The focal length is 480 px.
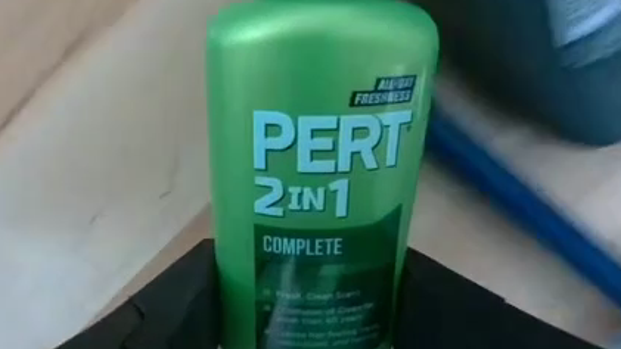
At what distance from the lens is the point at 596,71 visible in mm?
104

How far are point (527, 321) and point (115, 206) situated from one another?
3.56 inches

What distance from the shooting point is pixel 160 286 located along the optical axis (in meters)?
0.078

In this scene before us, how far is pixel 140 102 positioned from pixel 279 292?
5.7 centimetres

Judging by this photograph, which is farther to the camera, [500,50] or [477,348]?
[500,50]

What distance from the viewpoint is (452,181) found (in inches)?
5.27

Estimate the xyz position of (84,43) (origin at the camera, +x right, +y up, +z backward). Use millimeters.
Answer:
(-50, 29, -102)

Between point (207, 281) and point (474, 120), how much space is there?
8.4 cm

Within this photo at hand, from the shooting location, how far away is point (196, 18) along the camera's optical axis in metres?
0.106

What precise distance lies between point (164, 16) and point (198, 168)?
0.036 meters

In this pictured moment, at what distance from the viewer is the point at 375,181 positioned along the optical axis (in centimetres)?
7.8

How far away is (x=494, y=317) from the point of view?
0.073 meters

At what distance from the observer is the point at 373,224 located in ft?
0.266

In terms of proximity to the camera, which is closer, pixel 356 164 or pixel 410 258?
pixel 356 164

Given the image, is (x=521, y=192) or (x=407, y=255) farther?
(x=521, y=192)

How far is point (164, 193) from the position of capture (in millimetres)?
116

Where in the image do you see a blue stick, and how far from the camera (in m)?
[549,233], 0.131 m

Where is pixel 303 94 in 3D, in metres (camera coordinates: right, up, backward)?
(-0.001, 0.012, -0.072)
